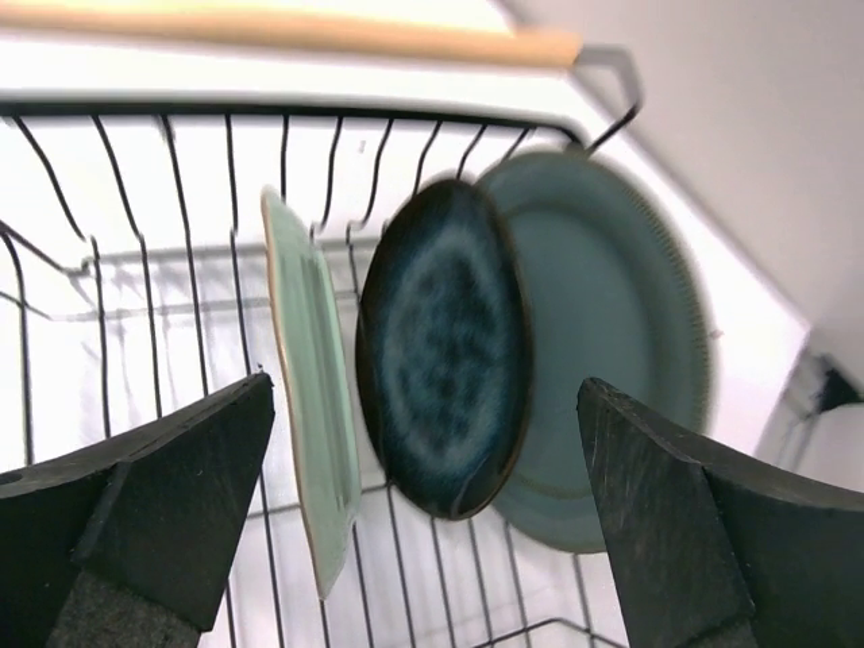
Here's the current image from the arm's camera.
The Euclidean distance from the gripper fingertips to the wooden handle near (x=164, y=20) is 16 cm.
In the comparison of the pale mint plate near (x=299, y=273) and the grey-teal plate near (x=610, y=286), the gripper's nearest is the pale mint plate.
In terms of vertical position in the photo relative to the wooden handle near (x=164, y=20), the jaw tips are further down.
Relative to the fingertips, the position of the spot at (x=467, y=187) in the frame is higher.
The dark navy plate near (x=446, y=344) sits 17 cm from the gripper's fingertips.
